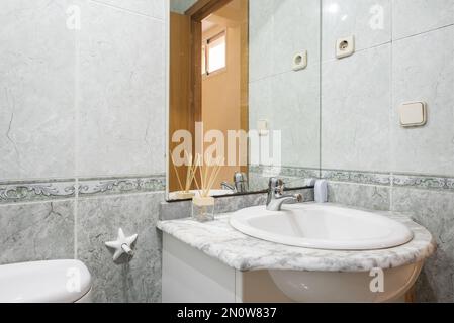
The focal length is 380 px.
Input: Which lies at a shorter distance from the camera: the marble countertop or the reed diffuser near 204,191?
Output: the marble countertop
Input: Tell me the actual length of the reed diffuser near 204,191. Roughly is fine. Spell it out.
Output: twenty-three centimetres
